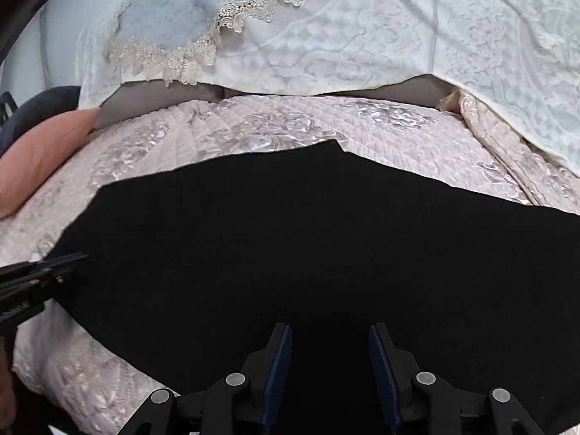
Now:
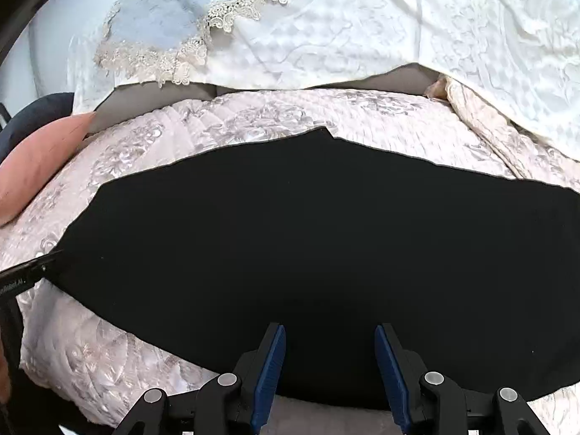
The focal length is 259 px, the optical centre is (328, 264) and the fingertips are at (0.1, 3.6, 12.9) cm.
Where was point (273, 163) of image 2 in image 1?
[278, 177]
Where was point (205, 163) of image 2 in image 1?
[207, 172]
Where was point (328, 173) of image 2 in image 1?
[337, 191]
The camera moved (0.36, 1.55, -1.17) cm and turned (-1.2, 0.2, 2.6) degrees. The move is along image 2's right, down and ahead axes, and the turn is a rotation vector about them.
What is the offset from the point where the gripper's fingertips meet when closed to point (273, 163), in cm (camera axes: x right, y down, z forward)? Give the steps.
In image 1: (278, 177)
Lens distortion: too large to triangulate
Depth ≈ 21.4 cm
Right of the camera ≈ -4.9 cm
Down from the camera ≈ -9.0 cm
From the fingertips = (right, down, depth) − fingertips = (-4.9, -9.0, 21.4) − (0.1, 3.6, 12.9) = (-5.0, -12.6, 8.5) cm
Between the fingers? no
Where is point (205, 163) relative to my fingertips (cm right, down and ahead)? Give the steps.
In image 1: (207, 172)
Lens distortion: too large to triangulate
Depth ≈ 22.7 cm
Right of the camera ≈ -12.5 cm
Down from the camera ≈ -10.3 cm
From the fingertips = (right, down, depth) − fingertips = (-12.5, -10.3, 22.7) − (0.1, 3.6, 12.9) = (-12.6, -13.9, 9.8) cm
Between the fingers? no
